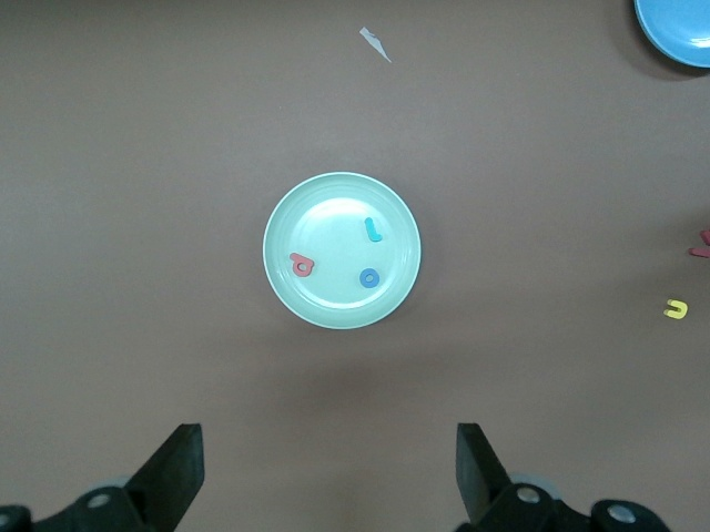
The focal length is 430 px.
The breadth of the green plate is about 0.196m.
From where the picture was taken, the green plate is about 0.555m away.
